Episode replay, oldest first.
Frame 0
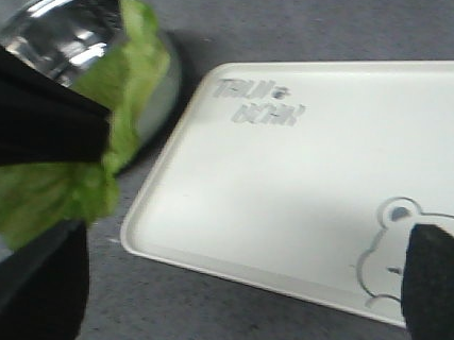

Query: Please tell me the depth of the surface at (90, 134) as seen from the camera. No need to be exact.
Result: about 24 cm
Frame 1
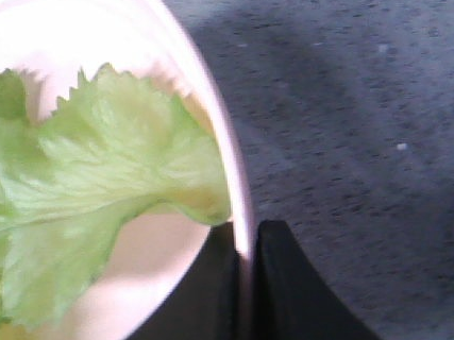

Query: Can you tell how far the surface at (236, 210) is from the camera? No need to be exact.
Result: about 11 cm
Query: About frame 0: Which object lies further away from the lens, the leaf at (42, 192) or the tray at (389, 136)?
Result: the tray
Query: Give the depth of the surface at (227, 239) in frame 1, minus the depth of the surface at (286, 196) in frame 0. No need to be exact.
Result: -40 cm
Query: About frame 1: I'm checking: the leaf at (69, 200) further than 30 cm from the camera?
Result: no
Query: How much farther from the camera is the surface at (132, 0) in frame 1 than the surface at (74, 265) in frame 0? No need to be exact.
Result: 4 cm
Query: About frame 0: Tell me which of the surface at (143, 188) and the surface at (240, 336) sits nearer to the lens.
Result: the surface at (240, 336)
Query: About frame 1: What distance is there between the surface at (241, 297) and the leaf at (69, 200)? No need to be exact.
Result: about 7 cm
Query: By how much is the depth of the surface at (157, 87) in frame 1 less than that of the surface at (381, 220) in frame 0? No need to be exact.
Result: 29 cm
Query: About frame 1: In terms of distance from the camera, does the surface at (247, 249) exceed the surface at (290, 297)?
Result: yes
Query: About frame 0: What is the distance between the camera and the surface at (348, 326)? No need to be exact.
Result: about 40 cm
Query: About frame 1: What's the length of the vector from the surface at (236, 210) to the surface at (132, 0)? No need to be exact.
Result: about 7 cm
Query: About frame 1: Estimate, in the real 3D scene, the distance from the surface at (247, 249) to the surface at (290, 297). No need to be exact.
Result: about 2 cm
